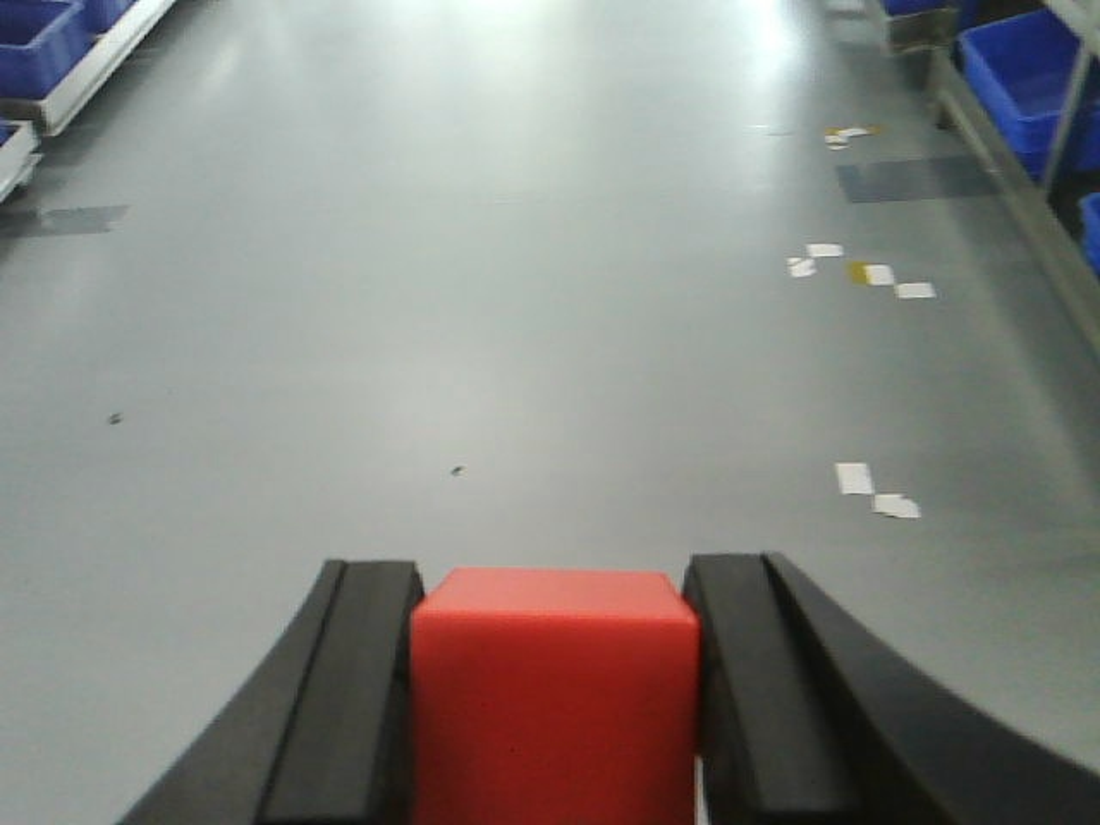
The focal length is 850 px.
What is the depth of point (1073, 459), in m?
1.42
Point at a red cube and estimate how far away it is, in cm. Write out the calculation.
Location: (556, 678)
Endpoints: (413, 696), (696, 696)
Size in pixels = 696 - 413 = 283 px
Real size ≈ 3.4 cm
Distance = focal length * real size / size in pixels = 850 * 3.4 / 283 = 10.2 cm
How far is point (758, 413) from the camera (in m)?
1.51
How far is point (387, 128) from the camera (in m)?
2.51
